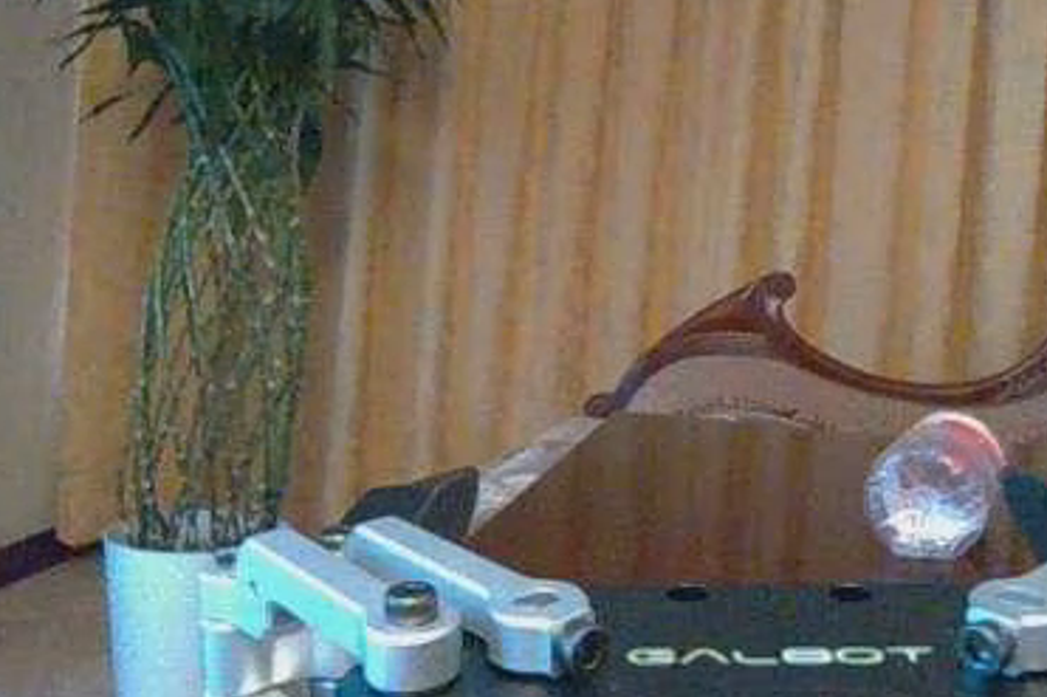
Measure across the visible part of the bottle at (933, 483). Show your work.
Real span ≈ 6.2 cm
Edge pixels: (894, 444), (980, 530)
Apparent span = √((980 − 894)² + (530 − 444)²) = 122 px
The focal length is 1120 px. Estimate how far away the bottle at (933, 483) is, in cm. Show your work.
Distance = focal length × real span / apparent span = 1120 × 6.2 / 122 = 56.9 cm
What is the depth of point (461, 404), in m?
2.741
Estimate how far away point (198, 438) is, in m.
2.159
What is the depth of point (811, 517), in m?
0.637
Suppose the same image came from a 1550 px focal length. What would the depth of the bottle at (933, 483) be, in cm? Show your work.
Distance = focal length × real span / apparent span = 1550 × 6.2 / 122 = 78.8 cm
